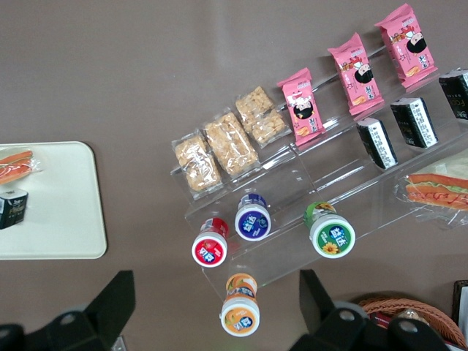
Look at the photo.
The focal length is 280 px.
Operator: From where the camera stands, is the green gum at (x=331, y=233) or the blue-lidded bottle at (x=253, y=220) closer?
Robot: the green gum
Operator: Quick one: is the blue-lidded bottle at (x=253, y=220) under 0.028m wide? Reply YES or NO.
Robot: NO
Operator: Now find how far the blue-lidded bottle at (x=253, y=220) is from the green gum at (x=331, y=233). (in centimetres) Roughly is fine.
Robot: approximately 12cm
